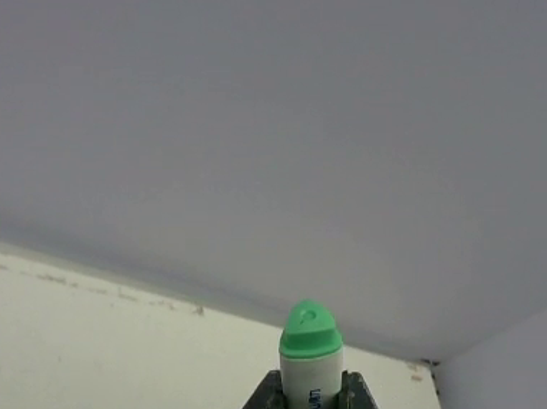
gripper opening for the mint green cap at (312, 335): 0.5 in
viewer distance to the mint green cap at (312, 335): 4.6 in
